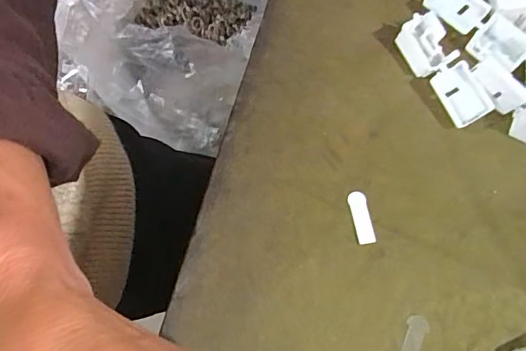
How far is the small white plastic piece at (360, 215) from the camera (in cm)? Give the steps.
Opposite edges: (354, 191), (367, 245)
Actual size ≈ 2.4 cm
Size in pixels = √((367 - 354)² + (245 - 191)²) = 56 px
Focal length ≈ 470 px
Distance from the camera = focal length × actual size / size in pixels = 470 × 2.4 / 56 = 20.1 cm
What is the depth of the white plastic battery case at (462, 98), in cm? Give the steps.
Opposite edges: (443, 65), (478, 120)
Actual size ≈ 3.0 cm
Size in pixels = √((478 - 443)² + (120 - 65)²) = 65 px
Distance from the camera = focal length × actual size / size in pixels = 470 × 3.0 / 65 = 21.7 cm
